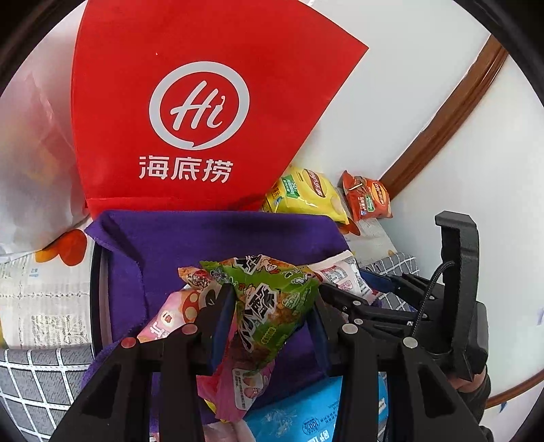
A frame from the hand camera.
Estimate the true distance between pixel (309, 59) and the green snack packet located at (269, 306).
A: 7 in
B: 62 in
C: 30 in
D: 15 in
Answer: A
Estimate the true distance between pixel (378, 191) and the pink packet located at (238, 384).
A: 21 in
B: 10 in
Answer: A
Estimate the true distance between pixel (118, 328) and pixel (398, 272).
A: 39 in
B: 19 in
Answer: B
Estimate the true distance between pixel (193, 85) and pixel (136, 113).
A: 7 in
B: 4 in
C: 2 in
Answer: C
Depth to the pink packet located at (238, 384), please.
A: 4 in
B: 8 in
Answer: A
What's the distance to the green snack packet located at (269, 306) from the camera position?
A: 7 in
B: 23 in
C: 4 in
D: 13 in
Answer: C
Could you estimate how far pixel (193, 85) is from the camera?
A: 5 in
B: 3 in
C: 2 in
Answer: A
